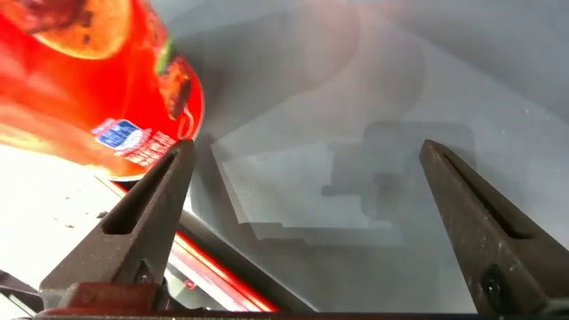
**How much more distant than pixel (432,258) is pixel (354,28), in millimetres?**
28 millimeters

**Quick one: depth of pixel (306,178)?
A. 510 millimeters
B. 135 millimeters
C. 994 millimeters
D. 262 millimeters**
B

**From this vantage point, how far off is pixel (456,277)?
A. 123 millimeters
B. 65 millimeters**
A

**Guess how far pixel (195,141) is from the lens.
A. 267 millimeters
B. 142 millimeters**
B

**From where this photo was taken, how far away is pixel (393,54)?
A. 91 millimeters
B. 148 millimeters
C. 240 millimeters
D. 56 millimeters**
B

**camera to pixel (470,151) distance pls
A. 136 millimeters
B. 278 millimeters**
A

